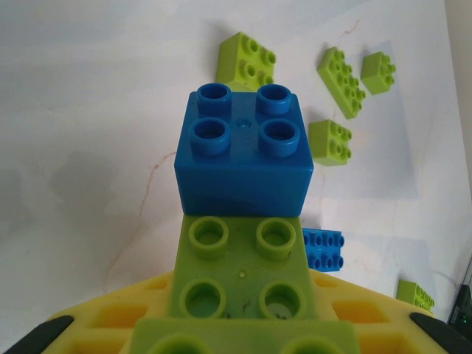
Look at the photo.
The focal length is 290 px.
[INFO] gripper opening for the blue brick at (245, 162): 3.1 centimeters.
[INFO] point-to-point distance the small lime green brick at (246, 63)–the long lime green lego brick at (241, 267): 13.3 centimeters.
[INFO] closer to camera (the long lime green lego brick at (241, 267) vs the small lime green brick at (246, 63)): The long lime green lego brick.
